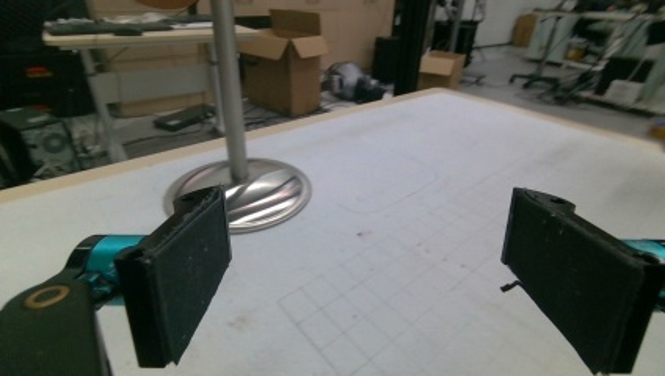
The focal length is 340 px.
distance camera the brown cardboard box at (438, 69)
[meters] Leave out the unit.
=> 2.65
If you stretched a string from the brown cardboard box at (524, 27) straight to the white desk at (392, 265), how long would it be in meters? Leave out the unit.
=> 6.46
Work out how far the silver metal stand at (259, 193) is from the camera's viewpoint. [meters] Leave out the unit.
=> 0.34
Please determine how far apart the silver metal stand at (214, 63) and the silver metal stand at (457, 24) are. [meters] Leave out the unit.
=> 2.64
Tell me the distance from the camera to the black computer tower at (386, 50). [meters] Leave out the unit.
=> 3.21
